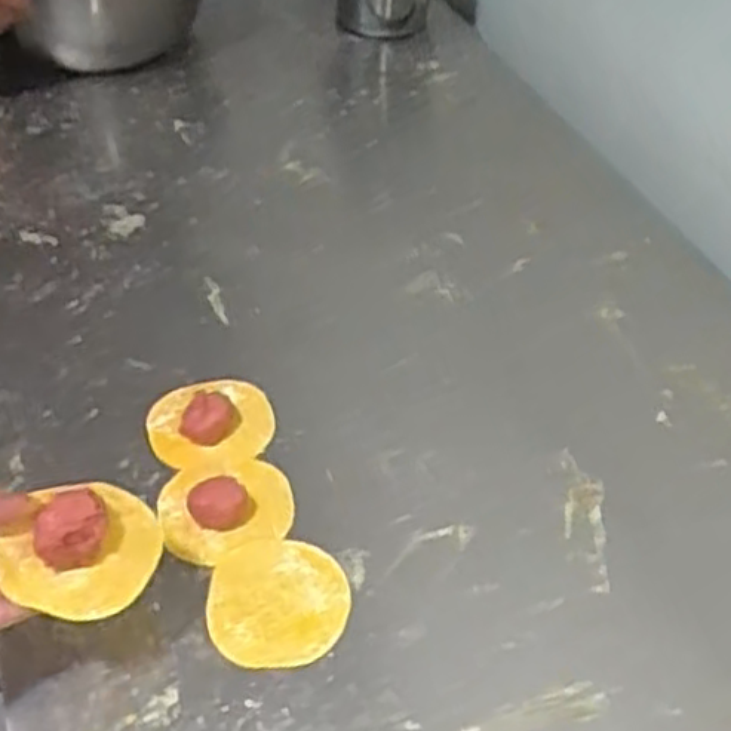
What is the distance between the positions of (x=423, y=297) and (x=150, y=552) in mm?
323

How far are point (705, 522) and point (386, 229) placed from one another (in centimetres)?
35.3

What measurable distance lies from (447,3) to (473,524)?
703mm

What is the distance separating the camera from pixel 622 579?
596mm

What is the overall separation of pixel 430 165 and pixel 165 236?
0.837 ft

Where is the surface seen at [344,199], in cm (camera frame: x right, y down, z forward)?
(-1.8, -14.5, 86.6)

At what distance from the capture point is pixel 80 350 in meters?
0.716

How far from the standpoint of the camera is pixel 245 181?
33.77 inches

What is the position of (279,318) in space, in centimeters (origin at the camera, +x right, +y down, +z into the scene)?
(-6.4, -3.6, 74.7)

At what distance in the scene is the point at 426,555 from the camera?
1.986ft

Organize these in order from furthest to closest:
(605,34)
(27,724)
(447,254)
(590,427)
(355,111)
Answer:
1. (605,34)
2. (355,111)
3. (447,254)
4. (590,427)
5. (27,724)

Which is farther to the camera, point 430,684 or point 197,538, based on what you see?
point 197,538

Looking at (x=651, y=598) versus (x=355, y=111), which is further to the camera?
(x=355, y=111)

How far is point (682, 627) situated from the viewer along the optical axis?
1.891ft

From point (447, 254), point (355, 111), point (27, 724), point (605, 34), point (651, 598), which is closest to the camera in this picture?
point (27, 724)

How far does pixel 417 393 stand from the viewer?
0.693 m

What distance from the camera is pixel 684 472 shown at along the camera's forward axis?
66.2 cm

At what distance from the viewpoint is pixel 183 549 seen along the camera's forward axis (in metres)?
0.607

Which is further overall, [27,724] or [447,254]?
[447,254]

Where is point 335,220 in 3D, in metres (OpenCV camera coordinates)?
(-0.025, -0.123, 0.840)

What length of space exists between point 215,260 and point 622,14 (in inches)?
22.53

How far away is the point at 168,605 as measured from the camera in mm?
579

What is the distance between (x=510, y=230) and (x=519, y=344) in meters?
0.125
